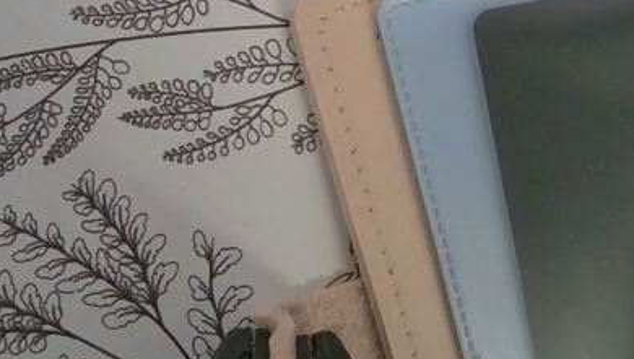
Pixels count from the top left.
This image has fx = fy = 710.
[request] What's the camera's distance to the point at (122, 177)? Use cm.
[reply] 9.6 cm.
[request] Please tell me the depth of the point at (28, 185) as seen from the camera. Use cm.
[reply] 9.3 cm.
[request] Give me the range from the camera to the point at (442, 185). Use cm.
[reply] 10.3 cm.
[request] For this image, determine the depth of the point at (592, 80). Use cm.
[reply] 10.8 cm.
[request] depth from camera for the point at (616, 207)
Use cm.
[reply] 10.8 cm.
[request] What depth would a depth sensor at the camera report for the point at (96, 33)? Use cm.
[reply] 9.4 cm.
